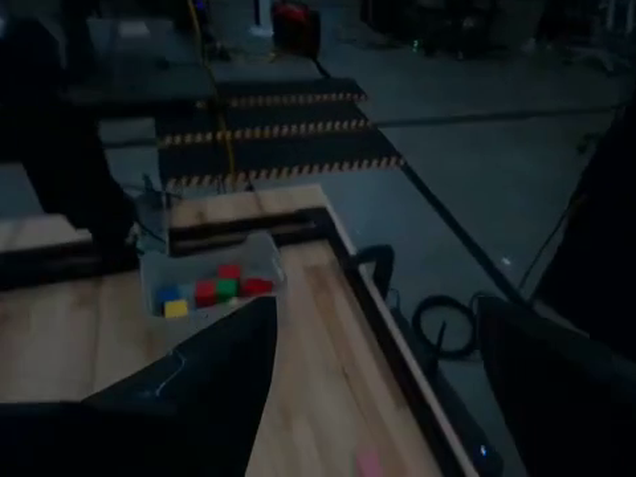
As the crow flies, the surface at x=530, y=334 to the surface at x=355, y=109 is 3255 millimetres.
For the surface at x=23, y=394 versus the surface at x=355, y=109, closer to the camera is the surface at x=23, y=394.
Between the surface at x=233, y=321 and the surface at x=475, y=125, the more distant from the lens is the surface at x=475, y=125.
From the viewpoint of this photo, the surface at x=530, y=334 is 81 millimetres away.
The image puts the surface at x=492, y=367 at a depth of 96 millimetres.
The Euclidean distance from the surface at x=23, y=394 to the surface at x=330, y=155 measures 2237 millimetres.
From the lens, the surface at x=330, y=155 is about 2635 millimetres away.
